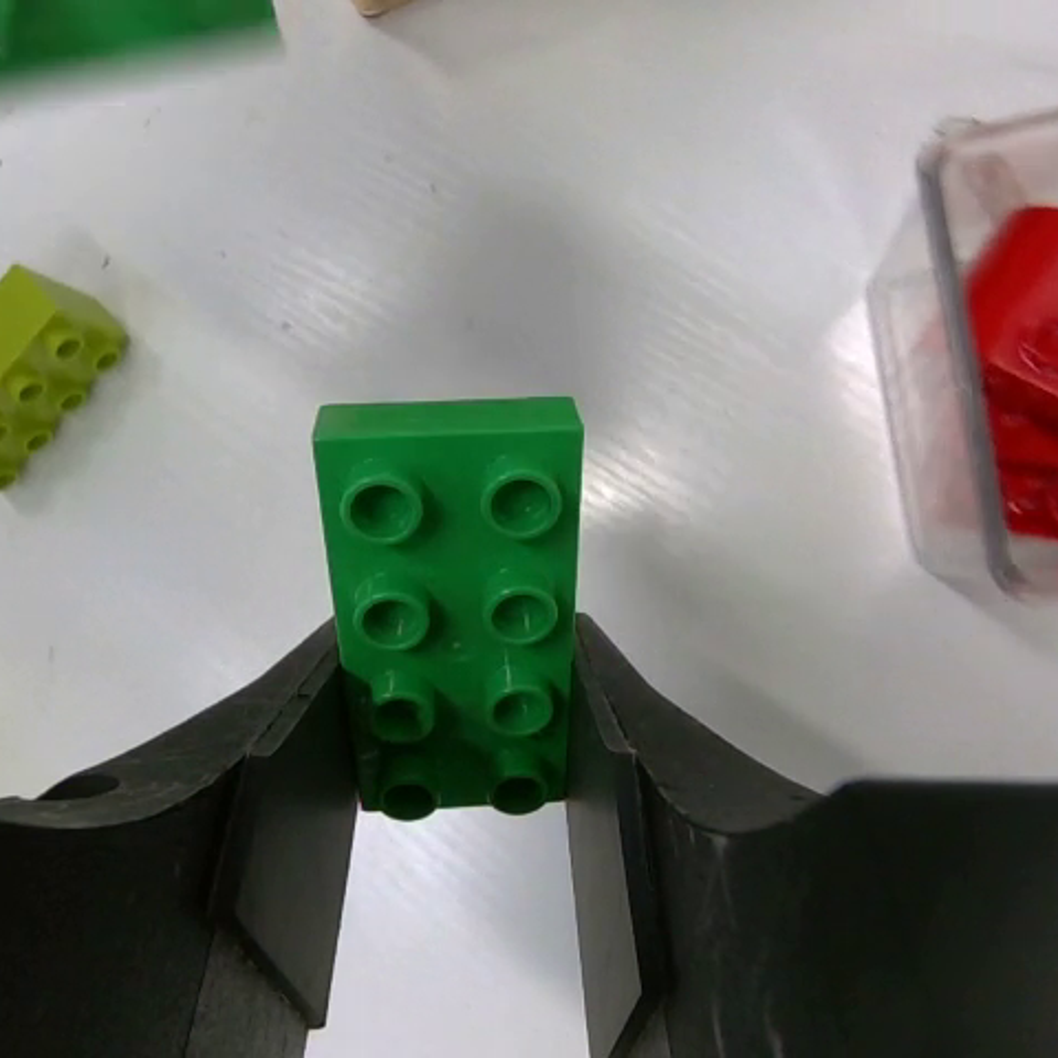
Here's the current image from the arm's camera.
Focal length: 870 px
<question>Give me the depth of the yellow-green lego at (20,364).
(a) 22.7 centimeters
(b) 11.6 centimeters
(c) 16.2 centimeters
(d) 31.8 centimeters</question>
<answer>a</answer>
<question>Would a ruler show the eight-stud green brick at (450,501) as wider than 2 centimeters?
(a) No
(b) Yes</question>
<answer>b</answer>
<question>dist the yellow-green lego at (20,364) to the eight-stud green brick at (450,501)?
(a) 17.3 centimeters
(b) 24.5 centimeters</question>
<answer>a</answer>
